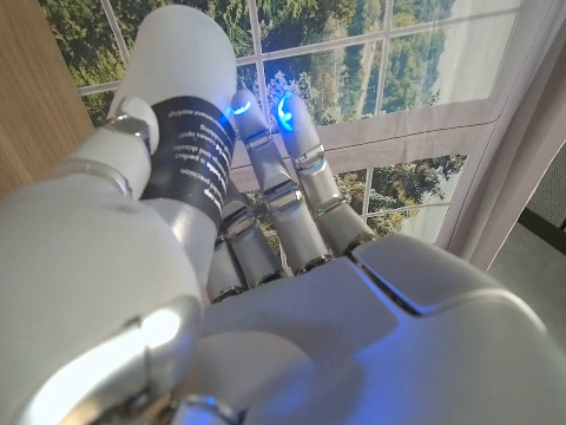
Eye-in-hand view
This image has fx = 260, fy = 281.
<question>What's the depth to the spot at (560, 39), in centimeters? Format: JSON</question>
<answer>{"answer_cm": 46.1}</answer>
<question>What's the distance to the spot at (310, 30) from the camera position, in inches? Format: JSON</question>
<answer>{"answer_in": 15.8}</answer>
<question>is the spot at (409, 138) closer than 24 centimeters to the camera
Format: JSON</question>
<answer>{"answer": false}</answer>
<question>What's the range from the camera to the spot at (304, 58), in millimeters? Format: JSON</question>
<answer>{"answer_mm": 421}</answer>
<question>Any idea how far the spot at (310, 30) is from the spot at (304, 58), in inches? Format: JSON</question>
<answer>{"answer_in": 1.4}</answer>
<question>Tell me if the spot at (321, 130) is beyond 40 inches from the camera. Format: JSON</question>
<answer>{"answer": false}</answer>
